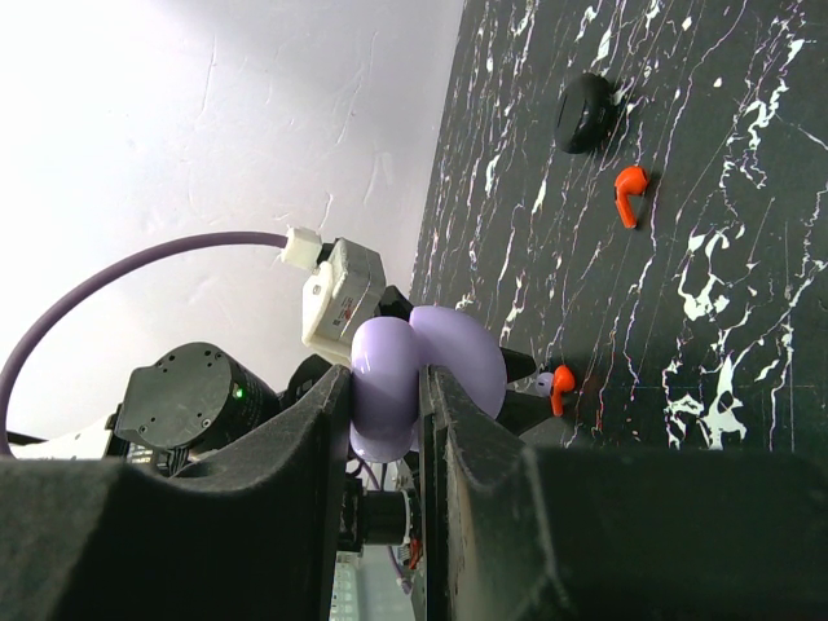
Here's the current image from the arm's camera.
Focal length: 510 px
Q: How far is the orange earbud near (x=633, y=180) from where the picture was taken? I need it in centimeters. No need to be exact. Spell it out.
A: twenty-seven centimetres
